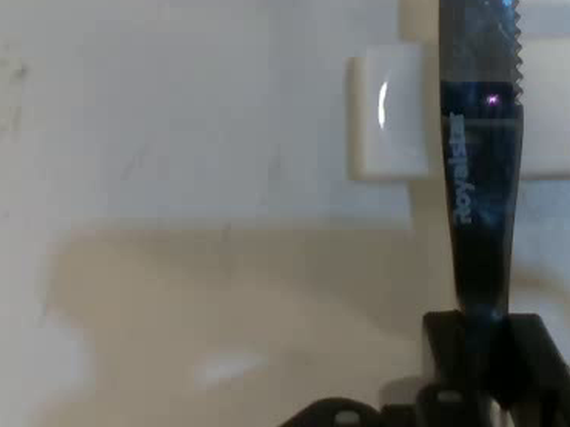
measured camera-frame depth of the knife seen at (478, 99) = 0.17m
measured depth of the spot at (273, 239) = 0.23m
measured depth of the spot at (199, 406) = 0.23m
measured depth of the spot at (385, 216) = 0.23m
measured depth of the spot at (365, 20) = 0.23m
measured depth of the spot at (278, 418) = 0.23m
